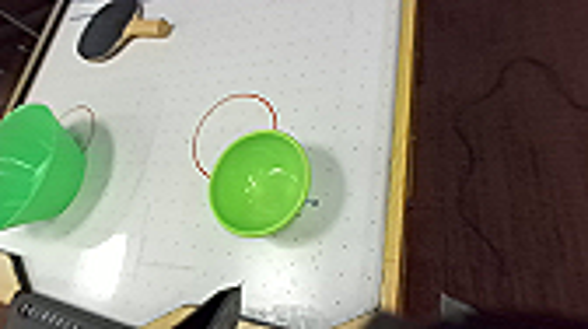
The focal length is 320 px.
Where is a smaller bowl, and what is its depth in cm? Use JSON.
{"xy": [260, 183], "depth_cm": 35.3}
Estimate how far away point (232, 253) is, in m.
0.349
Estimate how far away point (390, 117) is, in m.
0.338
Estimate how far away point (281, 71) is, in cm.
41.9
